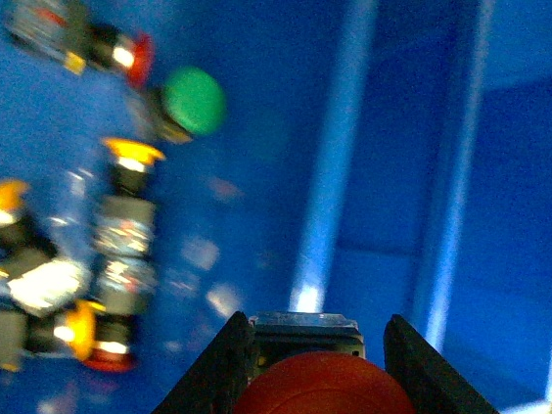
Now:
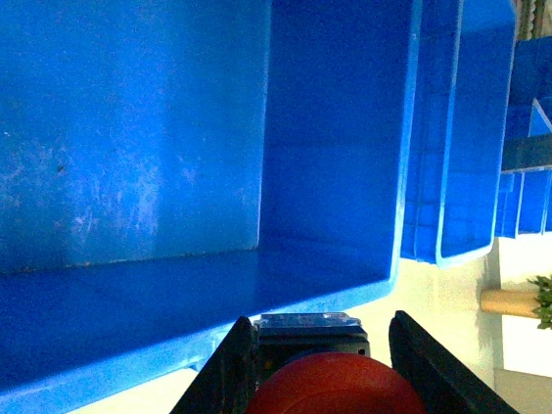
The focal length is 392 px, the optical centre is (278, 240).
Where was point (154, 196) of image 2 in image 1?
hidden
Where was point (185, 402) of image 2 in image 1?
on the gripper
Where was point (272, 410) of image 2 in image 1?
on the gripper
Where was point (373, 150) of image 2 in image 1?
[540, 304]
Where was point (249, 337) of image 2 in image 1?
on the gripper
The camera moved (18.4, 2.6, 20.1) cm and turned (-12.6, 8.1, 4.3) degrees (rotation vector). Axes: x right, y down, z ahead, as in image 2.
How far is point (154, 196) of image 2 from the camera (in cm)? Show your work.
In image 1: hidden, so can't triangulate
Depth by eye ≈ 34.0 cm
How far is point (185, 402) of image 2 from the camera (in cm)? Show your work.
In image 1: it moves with the camera, so can't triangulate
Depth by eye ≈ 6.8 cm
